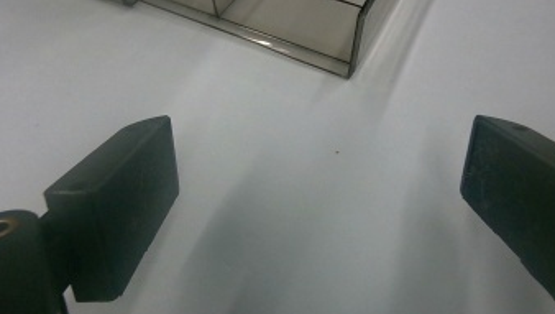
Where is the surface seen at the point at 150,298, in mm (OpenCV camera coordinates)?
(-36, 40, 104)

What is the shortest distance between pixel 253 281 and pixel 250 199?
0.083ft

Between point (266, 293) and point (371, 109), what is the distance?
7.3cm

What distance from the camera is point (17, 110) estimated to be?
14.4 centimetres

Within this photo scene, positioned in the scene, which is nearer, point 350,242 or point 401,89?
point 350,242

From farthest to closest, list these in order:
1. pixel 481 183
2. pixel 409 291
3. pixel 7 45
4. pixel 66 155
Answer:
pixel 7 45, pixel 66 155, pixel 409 291, pixel 481 183

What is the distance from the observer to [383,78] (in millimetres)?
136

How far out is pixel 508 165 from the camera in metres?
0.06

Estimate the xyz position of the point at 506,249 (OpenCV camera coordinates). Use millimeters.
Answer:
(67, 27, 101)

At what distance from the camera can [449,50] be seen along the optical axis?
140 millimetres

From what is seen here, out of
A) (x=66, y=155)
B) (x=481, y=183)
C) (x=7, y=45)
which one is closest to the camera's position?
(x=481, y=183)

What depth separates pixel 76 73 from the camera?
0.15 meters

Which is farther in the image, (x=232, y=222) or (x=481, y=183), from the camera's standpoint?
(x=232, y=222)

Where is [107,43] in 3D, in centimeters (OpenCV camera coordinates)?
(-7.5, -5.0, 15.9)

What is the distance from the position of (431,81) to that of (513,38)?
1.75 inches

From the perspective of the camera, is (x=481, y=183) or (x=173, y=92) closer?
(x=481, y=183)

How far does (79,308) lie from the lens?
0.10m

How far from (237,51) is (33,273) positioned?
121mm

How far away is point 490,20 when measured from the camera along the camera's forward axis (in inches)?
5.77

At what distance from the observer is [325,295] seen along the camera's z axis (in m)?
0.10

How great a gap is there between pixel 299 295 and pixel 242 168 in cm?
4.4

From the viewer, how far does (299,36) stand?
14.1 centimetres
